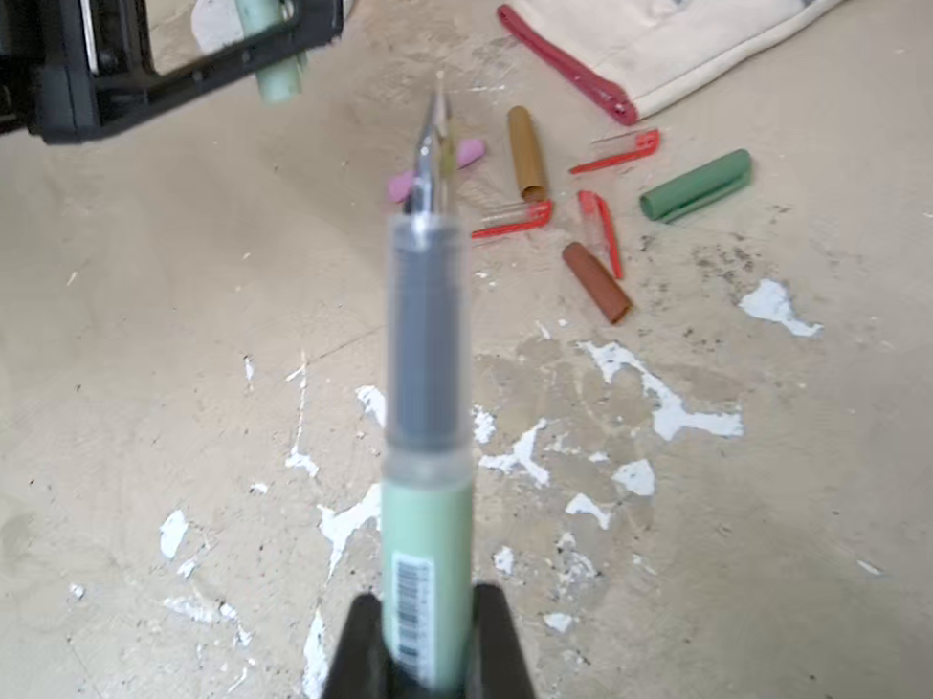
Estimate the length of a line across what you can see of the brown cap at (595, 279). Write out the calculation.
Physical size ≈ 4.1 cm
Edge pixels: (570, 243), (623, 317)
Size in pixels = √((623 − 570)² + (317 − 243)²) = 91 px
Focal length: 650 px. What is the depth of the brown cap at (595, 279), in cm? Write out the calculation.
Depth = focal length × physical size / size in pixels = 650 × 4.1 / 91 = 29.3 cm
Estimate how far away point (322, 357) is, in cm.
30.7
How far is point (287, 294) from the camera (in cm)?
33.2
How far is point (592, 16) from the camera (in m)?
0.402
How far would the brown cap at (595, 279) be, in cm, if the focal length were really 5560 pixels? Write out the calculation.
Depth = focal length × physical size / size in pixels = 5560 × 4.1 / 91 = 250.5 cm
